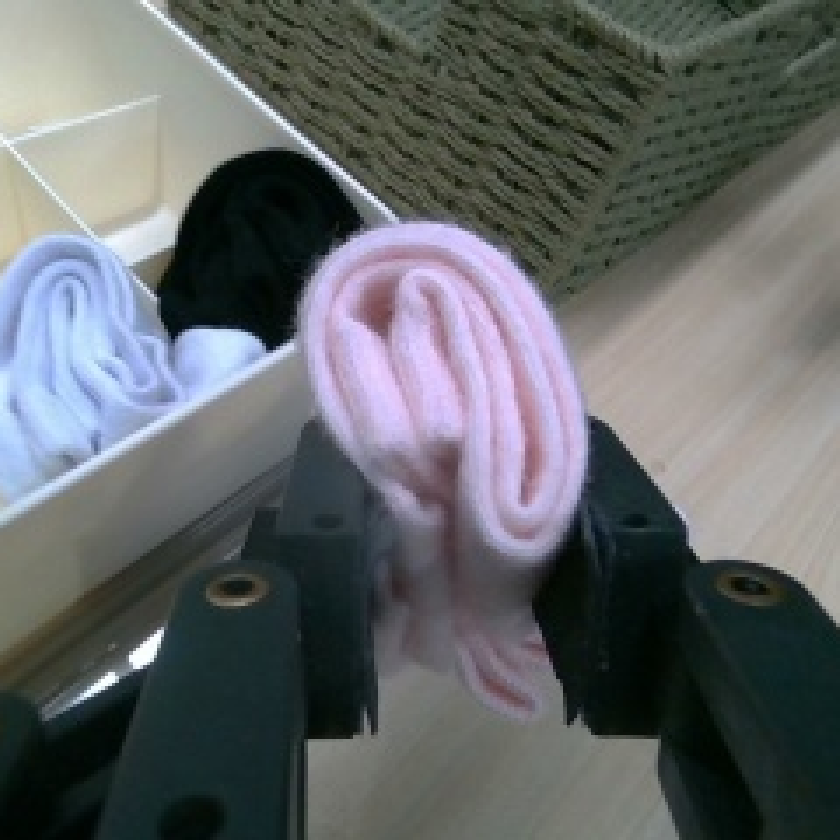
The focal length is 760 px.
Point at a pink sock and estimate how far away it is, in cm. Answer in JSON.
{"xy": [435, 358], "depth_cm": 8.8}
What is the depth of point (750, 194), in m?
0.418
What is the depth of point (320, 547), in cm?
7.6
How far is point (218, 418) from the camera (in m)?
0.181
